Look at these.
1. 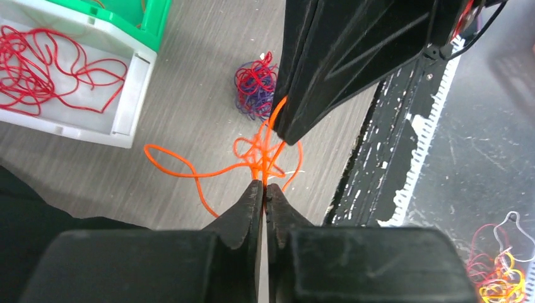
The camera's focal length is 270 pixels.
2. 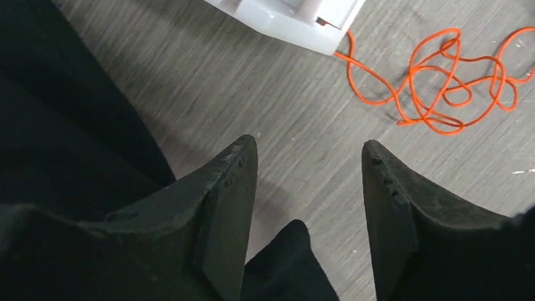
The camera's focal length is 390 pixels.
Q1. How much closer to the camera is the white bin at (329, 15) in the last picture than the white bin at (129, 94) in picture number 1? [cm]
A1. 12.2 centimeters

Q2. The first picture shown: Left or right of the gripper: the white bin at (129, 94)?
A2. Left

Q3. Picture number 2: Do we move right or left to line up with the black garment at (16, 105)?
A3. Left

